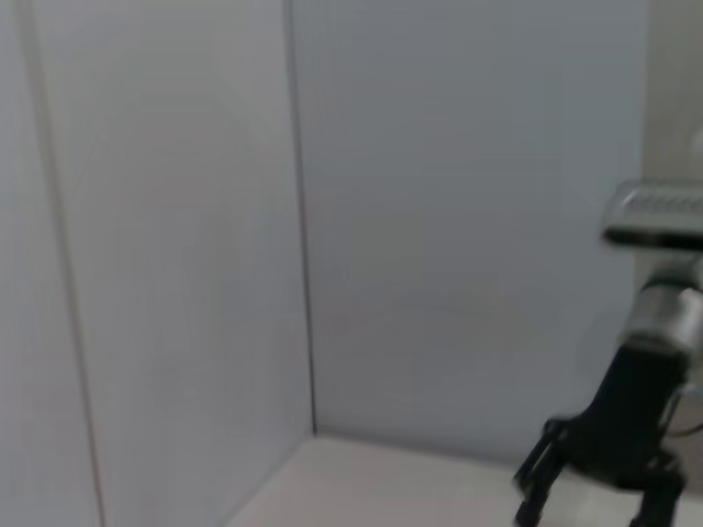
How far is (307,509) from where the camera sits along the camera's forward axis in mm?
707

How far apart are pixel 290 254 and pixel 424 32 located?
0.30 metres

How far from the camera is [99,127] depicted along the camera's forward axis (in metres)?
0.52

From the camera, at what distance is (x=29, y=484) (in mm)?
474

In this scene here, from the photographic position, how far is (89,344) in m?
0.52

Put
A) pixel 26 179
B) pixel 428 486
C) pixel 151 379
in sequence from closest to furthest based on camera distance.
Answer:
pixel 26 179 < pixel 151 379 < pixel 428 486

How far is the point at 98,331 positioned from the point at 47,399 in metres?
0.07

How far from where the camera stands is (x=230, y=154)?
690mm

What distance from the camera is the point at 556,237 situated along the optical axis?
736 millimetres

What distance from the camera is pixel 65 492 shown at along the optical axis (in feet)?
1.66

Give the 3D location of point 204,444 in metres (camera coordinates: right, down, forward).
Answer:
(-0.138, 0.176, 0.666)

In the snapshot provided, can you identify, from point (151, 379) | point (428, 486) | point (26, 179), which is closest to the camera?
point (26, 179)

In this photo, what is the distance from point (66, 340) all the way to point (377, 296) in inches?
15.84

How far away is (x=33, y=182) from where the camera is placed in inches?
18.31

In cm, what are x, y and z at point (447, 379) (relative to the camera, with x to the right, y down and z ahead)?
(12.4, 13.6, 80.5)

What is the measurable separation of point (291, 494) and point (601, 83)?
1.789ft

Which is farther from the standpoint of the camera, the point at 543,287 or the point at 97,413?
the point at 543,287

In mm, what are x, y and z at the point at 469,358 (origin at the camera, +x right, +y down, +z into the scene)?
(148, 109, 792)

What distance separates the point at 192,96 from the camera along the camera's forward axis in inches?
24.80

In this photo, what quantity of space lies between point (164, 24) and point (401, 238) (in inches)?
13.85

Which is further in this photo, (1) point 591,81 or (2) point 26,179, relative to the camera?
(1) point 591,81

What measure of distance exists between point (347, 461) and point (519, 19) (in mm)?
530

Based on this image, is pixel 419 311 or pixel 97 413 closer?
pixel 97 413
